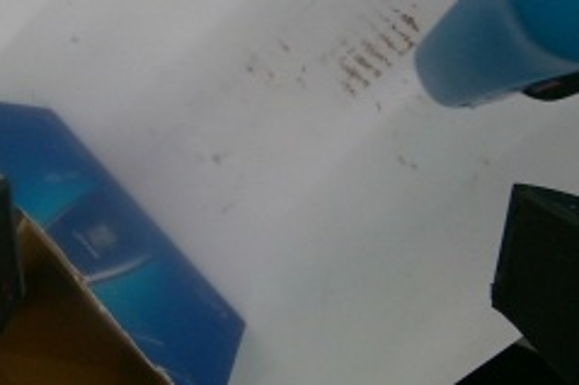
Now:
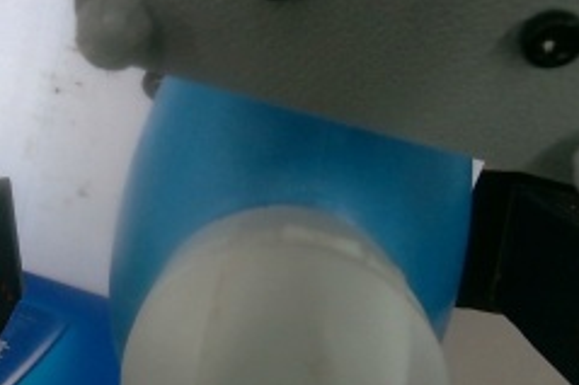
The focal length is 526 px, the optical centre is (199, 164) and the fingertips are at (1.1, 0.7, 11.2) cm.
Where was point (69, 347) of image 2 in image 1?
[155, 273]
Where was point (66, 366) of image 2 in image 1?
[150, 289]
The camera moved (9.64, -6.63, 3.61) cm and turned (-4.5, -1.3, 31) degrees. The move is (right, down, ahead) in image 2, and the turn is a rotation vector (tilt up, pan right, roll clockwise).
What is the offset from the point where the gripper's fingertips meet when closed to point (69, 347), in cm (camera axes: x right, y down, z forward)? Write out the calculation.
Same point in image 1: (155, 273)
Lens distortion: small
With the camera's turn undone = (155, 273) rotated by (4.5, 1.3, -31) degrees = (218, 236)
Parallax in x = 218 - 69 = 149 px
Pixels from centre = 218 - 199 = 19 px
Depth = (focal length · move right - pixels from centre · move ahead) / parallax = (526 · 9.64 - 19 · 3.61) / 149 = (5070.64 - 68.59) / 149 = 5002.05 / 149 = 33.6 cm
Right of the camera = (x - centre x) · depth / focal length = (69 - 199) · 33.6 / 526 = -8.3 cm
Down from the camera = (y - centre y) · depth / focal length = (347 - 164) · 33.6 / 526 = 11.7 cm
From the fingertips = (right, down, depth) - fingertips = (-8.3, 11.7, 33.6) - (1.1, 0.7, 11.2) = (-9.4, 11.0, 22.4) cm
Between the fingers? no
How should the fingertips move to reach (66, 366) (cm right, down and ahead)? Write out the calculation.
Same point in image 1: (150, 289)
Lens distortion: small
With the camera's turn undone = (150, 289) rotated by (4.5, 1.3, -31) degrees = (221, 252)
Parallax in x = 221 - 66 = 155 px
Pixels from centre = 221 - 199 = 22 px
Depth = (focal length · move right - pixels from centre · move ahead) / parallax = (526 · 9.64 - 22 · 3.61) / 155 = (5070.64 - 79.42) / 155 = 4991.22 / 155 = 32.2 cm
Right of the camera = (x - centre x) · depth / focal length = (66 - 199) · 32.2 / 526 = -8.1 cm
Down from the camera = (y - centre y) · depth / focal length = (366 - 164) · 32.2 / 526 = 12.4 cm
From the fingertips = (right, down, depth) - fingertips = (-8.1, 12.4, 32.2) - (1.1, 0.7, 11.2) = (-9.2, 11.7, 21.0) cm
Between the fingers? no
